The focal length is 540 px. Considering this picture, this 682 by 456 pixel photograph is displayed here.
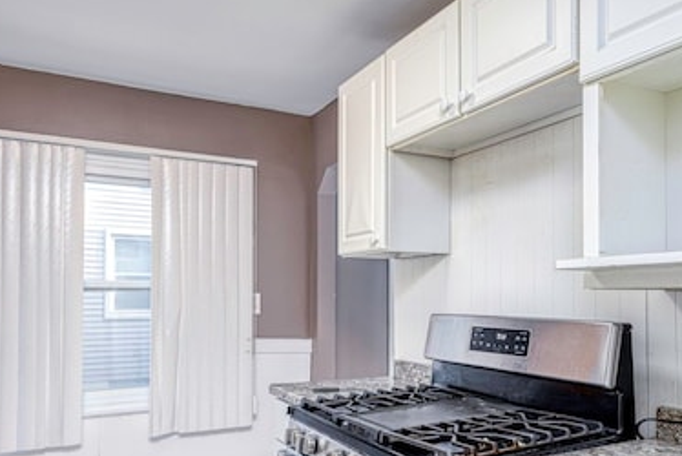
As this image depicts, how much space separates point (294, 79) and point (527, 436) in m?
2.21

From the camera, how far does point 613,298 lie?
159cm

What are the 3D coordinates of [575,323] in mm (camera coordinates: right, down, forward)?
(651, 273, 1509)

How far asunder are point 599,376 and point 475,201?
89cm

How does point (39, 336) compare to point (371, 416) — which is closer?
point (371, 416)

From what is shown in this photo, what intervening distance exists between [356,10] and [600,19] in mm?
1111

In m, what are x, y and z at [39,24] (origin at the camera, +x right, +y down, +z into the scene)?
(-1.27, -0.84, 2.33)

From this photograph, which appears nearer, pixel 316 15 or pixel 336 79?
pixel 316 15

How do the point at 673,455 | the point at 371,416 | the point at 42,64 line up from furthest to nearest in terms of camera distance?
the point at 42,64
the point at 371,416
the point at 673,455

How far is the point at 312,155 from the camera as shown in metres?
3.48

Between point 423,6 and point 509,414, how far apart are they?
1.56 metres

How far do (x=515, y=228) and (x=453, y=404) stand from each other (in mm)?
661

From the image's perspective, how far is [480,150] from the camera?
213cm

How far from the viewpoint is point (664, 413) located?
1401 mm

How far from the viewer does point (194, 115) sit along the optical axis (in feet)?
10.4

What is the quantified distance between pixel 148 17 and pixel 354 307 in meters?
1.88

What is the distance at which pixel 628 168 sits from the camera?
54.3 inches

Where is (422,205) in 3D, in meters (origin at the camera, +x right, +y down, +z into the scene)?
(0.32, -0.08, 2.19)

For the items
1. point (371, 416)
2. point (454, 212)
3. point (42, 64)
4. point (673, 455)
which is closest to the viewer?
point (673, 455)

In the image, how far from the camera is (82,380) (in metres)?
2.71

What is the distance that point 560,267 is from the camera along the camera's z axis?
4.34ft

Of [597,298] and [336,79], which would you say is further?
[336,79]

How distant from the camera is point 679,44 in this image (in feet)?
3.90
